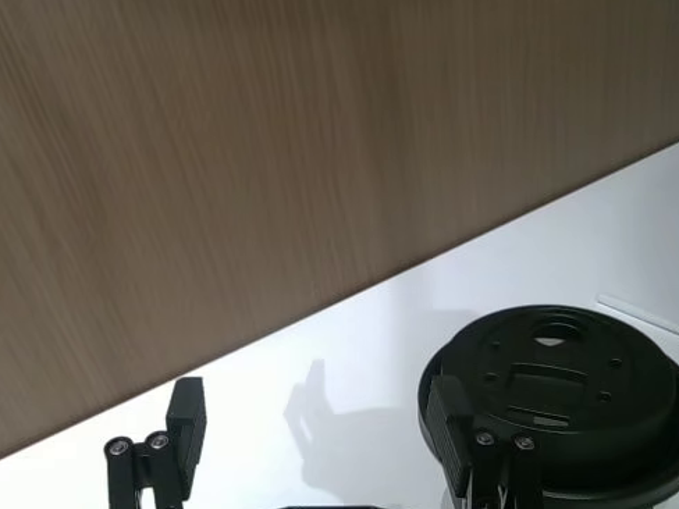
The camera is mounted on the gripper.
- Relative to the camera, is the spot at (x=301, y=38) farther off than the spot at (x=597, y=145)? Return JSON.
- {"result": false}
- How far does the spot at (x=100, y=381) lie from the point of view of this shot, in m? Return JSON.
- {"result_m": 0.363}
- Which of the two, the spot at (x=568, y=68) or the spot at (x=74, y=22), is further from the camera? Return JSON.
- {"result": "spot at (x=568, y=68)"}
